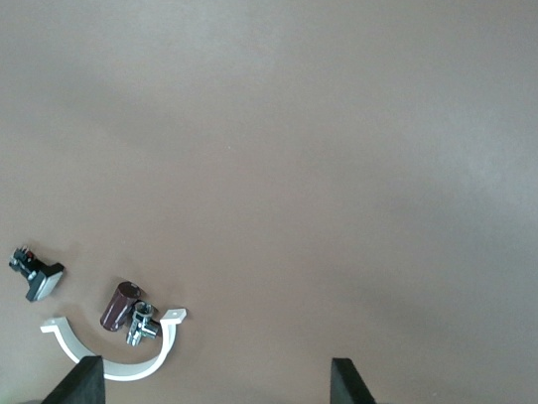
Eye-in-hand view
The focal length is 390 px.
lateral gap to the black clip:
Left 242 mm.
